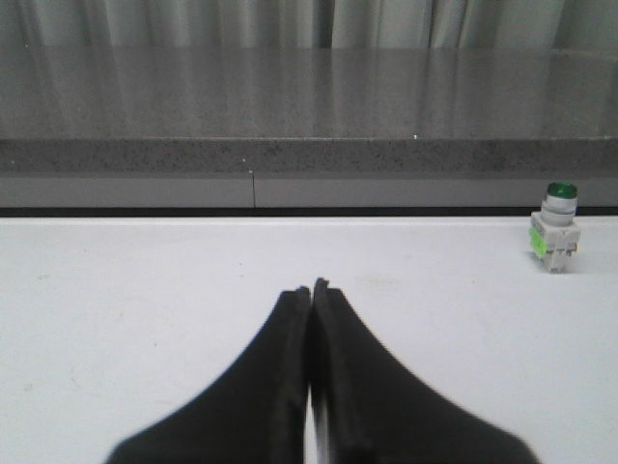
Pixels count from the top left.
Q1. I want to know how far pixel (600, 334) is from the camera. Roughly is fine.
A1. Relative to the camera, pixel (600, 334) sits at a depth of 37 centimeters.

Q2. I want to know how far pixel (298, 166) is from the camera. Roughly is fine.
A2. Relative to the camera, pixel (298, 166) sits at a depth of 51 centimeters.

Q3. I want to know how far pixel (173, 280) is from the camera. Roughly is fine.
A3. Relative to the camera, pixel (173, 280) sits at a depth of 43 centimeters.

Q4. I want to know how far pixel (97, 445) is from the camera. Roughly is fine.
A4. Relative to the camera, pixel (97, 445) sits at a depth of 28 centimeters.

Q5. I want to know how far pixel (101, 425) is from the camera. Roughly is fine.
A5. Relative to the camera, pixel (101, 425) sits at a depth of 30 centimeters.

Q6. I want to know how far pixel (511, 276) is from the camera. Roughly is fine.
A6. Relative to the camera, pixel (511, 276) sits at a depth of 44 centimeters.

